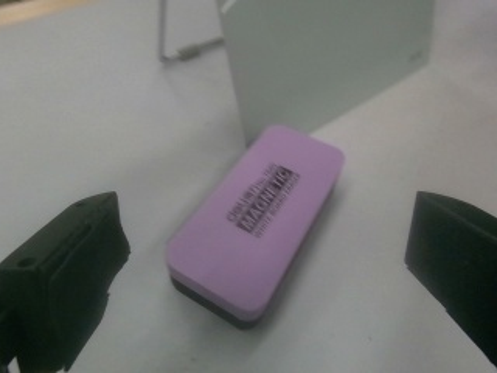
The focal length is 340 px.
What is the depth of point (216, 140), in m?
0.230
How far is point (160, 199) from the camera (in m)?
0.195
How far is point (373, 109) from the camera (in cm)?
25.9
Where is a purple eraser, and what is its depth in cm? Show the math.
Position in the image: (233, 247)
Opposite edges: (210, 195), (299, 244)
Apparent size = sqrt((299 - 210)^2 + (244 - 195)^2) = 102 px
True size ≈ 4.8 cm
Distance = focal length * true size / apparent size = 340 * 4.8 / 102 = 16.0 cm
